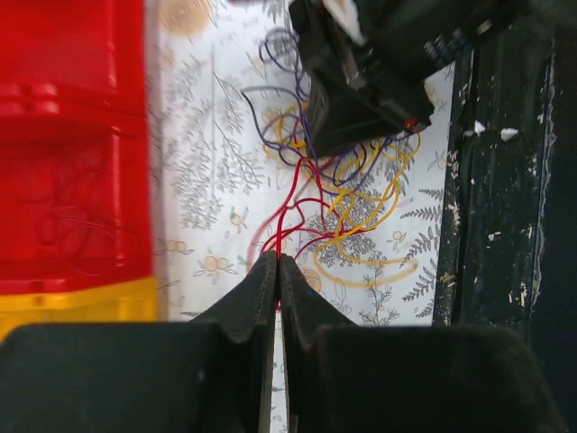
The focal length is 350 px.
### For the log: distance between the surface at column 86, row 173 and the surface at column 17, row 192, in mm? Digits only.
59

### For the log: distance between the surface at column 81, row 73 and the surface at column 58, row 279, in mm? Digits only.
173

### For the log: distance between the surface at column 73, row 305 and the surface at column 22, row 289, in mm? Digits only.
31

### How far is the surface at column 81, row 73 from me, looking through this camera, in mm? Digits only.
288

### Pick the farther one: the surface at column 86, row 173 or the surface at column 73, row 305.
surface at column 86, row 173

### Find the depth of the surface at column 22, row 289. Answer in mm. Digits only.
218

### Along the viewing direction, how far away is the surface at column 17, row 192, in mm? Digits only.
290

